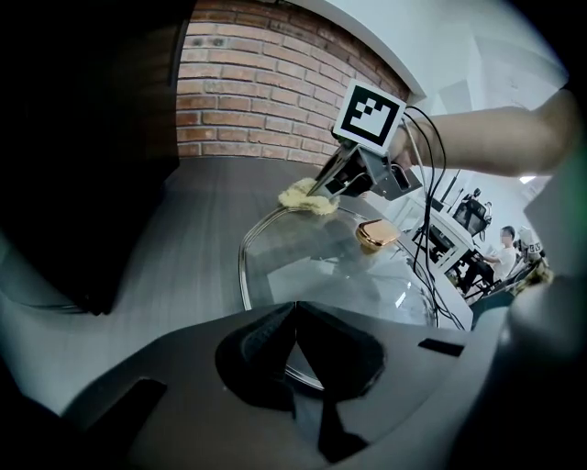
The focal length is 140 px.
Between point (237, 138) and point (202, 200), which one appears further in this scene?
point (237, 138)

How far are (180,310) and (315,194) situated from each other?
0.758ft

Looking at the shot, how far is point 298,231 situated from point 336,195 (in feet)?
0.273

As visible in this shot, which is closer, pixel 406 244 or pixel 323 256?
pixel 323 256

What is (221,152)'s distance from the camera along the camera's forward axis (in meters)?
0.475

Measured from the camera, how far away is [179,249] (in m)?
0.147

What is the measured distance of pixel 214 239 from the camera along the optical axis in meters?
0.174

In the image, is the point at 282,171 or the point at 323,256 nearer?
the point at 323,256

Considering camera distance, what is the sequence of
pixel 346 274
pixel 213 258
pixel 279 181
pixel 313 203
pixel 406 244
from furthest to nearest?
pixel 279 181, pixel 406 244, pixel 313 203, pixel 346 274, pixel 213 258

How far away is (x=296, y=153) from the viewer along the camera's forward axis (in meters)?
0.604

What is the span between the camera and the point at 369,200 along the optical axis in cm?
101.2

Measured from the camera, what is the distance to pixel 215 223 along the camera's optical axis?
0.197 meters

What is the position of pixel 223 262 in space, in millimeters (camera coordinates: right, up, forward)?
(-84, -35, 151)

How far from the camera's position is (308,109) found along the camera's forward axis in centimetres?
48.0

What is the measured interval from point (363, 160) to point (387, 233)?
91 mm

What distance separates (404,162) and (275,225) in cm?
21.2

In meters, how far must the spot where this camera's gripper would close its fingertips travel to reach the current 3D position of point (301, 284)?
0.043

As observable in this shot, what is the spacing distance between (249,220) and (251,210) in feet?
0.101

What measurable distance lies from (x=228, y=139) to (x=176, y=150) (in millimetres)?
260

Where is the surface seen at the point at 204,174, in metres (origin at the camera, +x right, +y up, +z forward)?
(-0.246, 0.161, 0.325)

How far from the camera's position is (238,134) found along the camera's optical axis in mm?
456

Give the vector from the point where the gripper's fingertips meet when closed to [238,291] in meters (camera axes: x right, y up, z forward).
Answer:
(-0.065, -0.006, 0.020)

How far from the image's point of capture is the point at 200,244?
0.162 metres

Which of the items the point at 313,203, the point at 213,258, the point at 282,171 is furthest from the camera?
the point at 282,171

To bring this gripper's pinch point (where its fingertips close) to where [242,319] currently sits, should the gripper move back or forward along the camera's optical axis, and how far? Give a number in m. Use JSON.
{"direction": "back", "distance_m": 0.039}

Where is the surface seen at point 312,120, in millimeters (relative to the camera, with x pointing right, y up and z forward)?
(80, 508, 520)

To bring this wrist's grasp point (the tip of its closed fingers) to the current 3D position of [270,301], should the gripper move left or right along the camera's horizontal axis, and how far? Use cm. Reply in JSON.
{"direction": "left", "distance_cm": 3.3}
